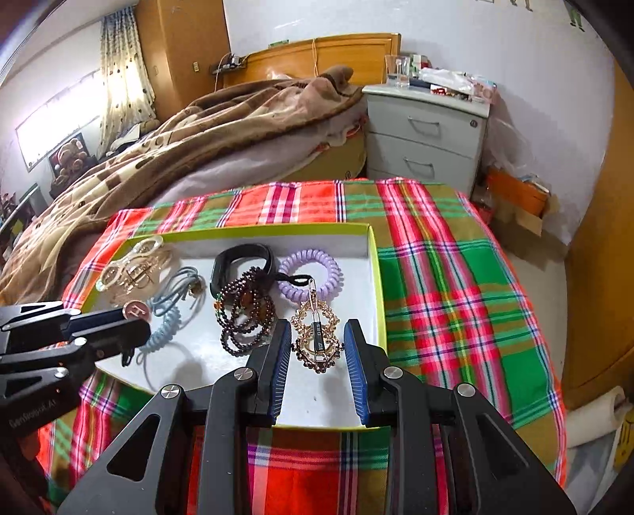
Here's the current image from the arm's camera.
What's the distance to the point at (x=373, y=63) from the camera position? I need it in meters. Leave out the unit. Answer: 0.813
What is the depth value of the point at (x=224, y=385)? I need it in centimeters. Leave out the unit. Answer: 7.1
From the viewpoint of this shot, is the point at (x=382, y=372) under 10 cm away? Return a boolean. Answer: true
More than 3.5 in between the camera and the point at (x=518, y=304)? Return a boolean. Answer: true
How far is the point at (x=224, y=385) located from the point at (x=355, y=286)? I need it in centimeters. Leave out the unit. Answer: 13.8
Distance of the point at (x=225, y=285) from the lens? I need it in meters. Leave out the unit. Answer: 0.189
